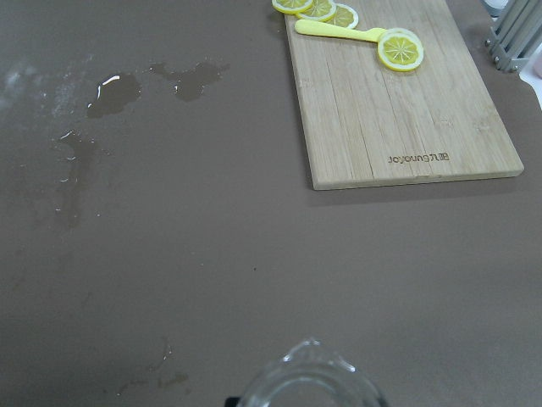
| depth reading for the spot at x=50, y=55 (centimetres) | 51.2 |
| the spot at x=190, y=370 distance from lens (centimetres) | 34.3 |
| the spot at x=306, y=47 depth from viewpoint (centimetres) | 51.5 |
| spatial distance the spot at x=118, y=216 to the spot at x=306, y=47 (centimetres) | 31.8 |
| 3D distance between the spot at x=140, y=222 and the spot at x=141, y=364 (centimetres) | 13.8 |
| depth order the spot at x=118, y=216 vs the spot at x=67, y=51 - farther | spot at x=67, y=51 |
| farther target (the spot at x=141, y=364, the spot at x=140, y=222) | spot at x=140, y=222 |
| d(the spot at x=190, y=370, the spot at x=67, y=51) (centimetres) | 43.6 |
